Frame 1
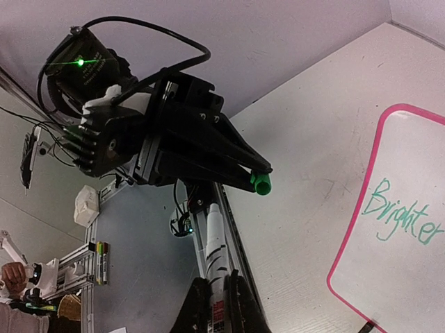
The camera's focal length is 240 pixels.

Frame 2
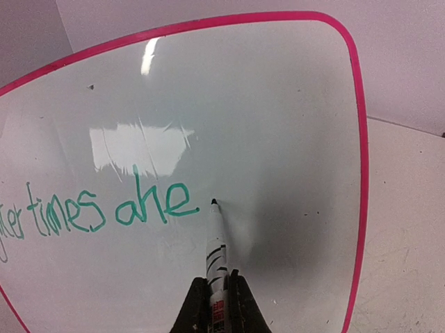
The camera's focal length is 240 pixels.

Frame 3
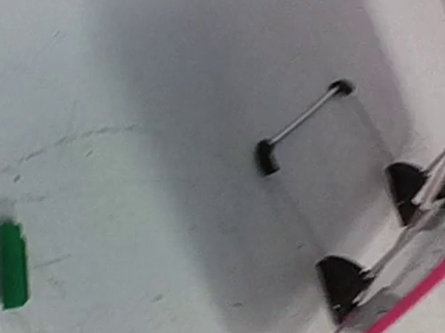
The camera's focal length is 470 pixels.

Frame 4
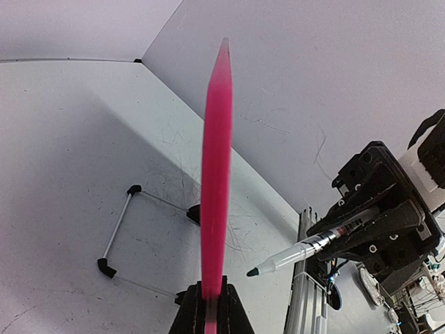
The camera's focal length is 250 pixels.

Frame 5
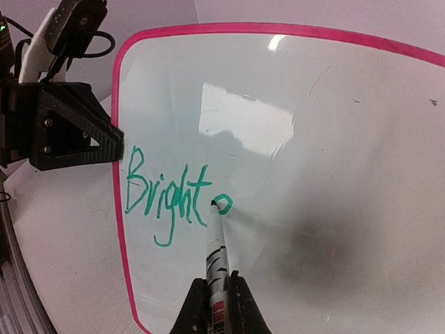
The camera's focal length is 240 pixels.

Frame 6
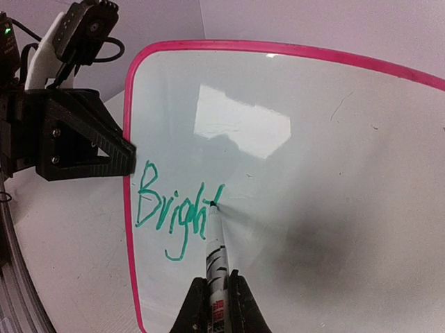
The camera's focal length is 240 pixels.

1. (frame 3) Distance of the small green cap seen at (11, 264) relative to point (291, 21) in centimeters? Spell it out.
thirty-two centimetres
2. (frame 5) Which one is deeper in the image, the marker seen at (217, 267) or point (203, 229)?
point (203, 229)
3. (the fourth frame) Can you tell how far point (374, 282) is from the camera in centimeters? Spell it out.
seventy-four centimetres
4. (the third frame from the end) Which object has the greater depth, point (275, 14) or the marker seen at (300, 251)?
point (275, 14)
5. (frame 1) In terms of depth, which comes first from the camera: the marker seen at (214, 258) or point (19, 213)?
the marker seen at (214, 258)
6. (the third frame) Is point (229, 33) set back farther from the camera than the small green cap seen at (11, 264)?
yes
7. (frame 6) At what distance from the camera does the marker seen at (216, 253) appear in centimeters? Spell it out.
ten centimetres
